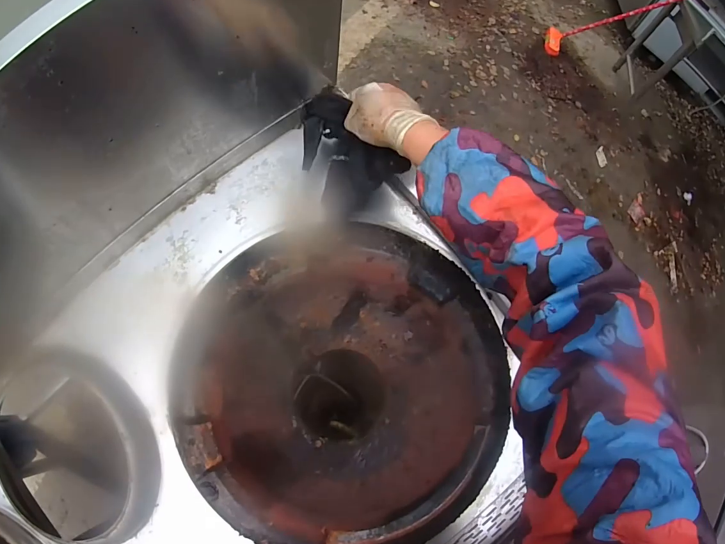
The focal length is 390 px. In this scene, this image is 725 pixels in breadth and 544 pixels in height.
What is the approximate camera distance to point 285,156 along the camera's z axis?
21.43 inches

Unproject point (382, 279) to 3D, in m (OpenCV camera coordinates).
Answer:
(0.024, 0.008, 0.455)

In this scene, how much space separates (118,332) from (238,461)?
237 millimetres

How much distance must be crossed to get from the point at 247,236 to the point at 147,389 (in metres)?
0.25

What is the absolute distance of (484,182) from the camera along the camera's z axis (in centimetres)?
32.0

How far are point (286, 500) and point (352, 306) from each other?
258 mm

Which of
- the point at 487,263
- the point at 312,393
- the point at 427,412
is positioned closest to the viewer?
the point at 487,263

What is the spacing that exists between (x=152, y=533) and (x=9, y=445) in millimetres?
298

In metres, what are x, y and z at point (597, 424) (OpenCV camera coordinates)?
(0.138, 0.080, 0.181)

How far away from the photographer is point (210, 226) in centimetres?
50.5

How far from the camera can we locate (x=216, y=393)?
1.304 feet

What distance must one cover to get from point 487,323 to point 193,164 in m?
0.41

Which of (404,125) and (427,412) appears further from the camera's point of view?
(427,412)

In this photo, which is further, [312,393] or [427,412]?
[312,393]

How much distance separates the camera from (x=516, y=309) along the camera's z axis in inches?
12.00

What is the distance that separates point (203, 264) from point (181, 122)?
191 mm

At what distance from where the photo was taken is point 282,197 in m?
0.53

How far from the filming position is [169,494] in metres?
0.40

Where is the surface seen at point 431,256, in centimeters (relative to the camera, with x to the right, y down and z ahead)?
(7.6, -1.7, 42.8)

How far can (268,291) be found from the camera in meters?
0.40

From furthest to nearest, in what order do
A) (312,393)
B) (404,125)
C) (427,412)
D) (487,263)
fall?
(312,393) → (427,412) → (404,125) → (487,263)

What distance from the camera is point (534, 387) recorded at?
0.784 ft
